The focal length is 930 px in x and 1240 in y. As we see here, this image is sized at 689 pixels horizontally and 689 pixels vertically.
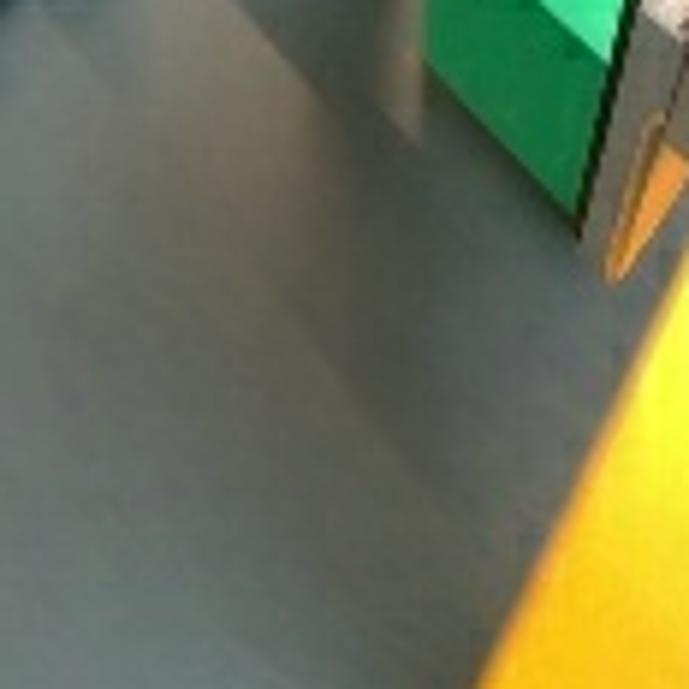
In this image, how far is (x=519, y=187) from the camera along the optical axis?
0.788 feet

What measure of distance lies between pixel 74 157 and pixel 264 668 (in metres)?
0.116

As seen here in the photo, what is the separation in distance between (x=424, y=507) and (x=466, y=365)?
29mm

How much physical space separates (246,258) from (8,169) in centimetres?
7.0

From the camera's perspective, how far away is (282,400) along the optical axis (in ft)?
0.723

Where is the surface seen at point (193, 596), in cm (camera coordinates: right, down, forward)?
(-3.2, 4.0, 20.4)

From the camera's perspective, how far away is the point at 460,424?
0.217 m

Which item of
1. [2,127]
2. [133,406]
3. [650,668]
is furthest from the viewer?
[2,127]

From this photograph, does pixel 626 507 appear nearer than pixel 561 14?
Yes

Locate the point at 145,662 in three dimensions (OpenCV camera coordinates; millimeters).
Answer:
(-41, 49, 199)

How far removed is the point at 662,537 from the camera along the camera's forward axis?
16.7 centimetres

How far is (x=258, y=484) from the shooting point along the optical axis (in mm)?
213

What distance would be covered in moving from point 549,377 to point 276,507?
2.66 inches

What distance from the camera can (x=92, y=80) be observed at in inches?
10.23

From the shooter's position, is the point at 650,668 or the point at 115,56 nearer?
the point at 650,668

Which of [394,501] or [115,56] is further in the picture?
[115,56]

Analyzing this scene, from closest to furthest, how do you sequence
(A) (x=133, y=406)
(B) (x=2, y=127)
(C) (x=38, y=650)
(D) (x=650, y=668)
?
1. (D) (x=650, y=668)
2. (C) (x=38, y=650)
3. (A) (x=133, y=406)
4. (B) (x=2, y=127)

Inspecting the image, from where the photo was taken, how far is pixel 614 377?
21.9 centimetres

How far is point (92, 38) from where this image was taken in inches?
10.46

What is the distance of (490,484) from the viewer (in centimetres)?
21.1

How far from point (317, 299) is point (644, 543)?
0.094m

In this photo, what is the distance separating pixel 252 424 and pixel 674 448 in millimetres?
94

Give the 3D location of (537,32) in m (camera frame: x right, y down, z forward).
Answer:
(0.045, -0.055, 0.212)
